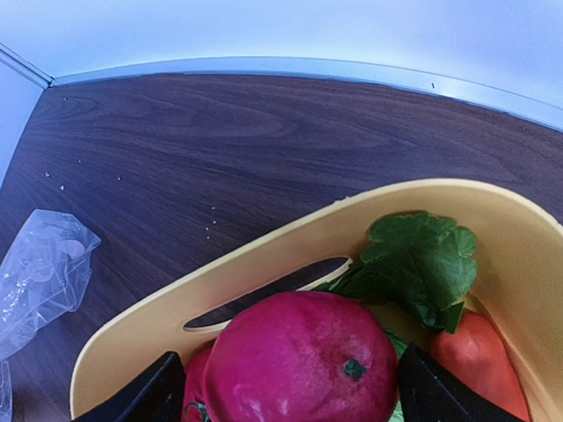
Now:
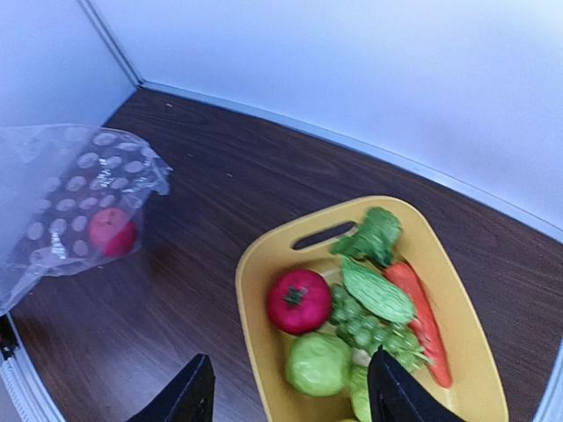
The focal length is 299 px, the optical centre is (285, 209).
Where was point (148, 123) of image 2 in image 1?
[47, 131]
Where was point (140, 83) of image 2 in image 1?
[49, 83]
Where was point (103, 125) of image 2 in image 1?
[17, 149]
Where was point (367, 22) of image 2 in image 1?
out of view
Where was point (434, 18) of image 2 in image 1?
out of view
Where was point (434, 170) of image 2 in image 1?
[466, 80]
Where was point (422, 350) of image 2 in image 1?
out of view
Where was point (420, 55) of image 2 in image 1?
out of view
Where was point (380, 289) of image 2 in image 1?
out of view
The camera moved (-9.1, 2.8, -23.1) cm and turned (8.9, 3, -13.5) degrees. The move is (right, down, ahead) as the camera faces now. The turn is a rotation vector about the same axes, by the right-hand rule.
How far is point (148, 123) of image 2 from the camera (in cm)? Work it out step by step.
Same point in image 1: (47, 131)
Lens distortion: too large to triangulate
Estimated depth ≈ 64.9 cm
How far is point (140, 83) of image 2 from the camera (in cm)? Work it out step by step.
Same point in image 1: (49, 83)
Lens distortion: too large to triangulate
Estimated depth ≈ 78.0 cm
